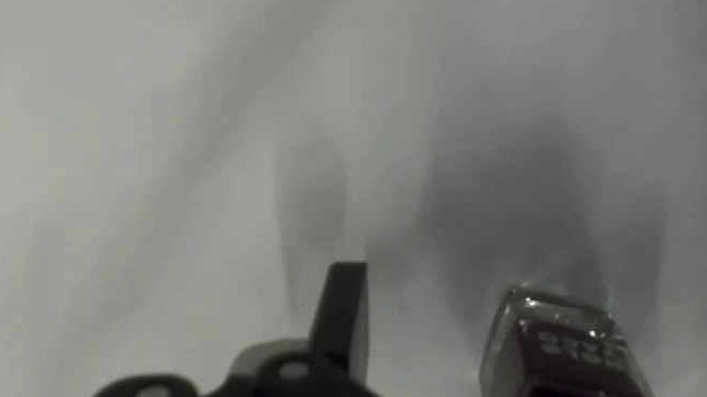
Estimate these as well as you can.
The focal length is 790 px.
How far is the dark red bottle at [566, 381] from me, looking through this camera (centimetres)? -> Its depth is about 14.5 centimetres.
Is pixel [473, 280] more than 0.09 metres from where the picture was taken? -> Yes.
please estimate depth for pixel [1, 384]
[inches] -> Estimated at 8.1 inches.
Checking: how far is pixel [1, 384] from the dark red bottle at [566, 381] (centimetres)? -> Approximately 14.0 centimetres.
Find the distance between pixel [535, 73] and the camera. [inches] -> It's 6.7 inches away.
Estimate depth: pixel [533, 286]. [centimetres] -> Around 18.5 centimetres.
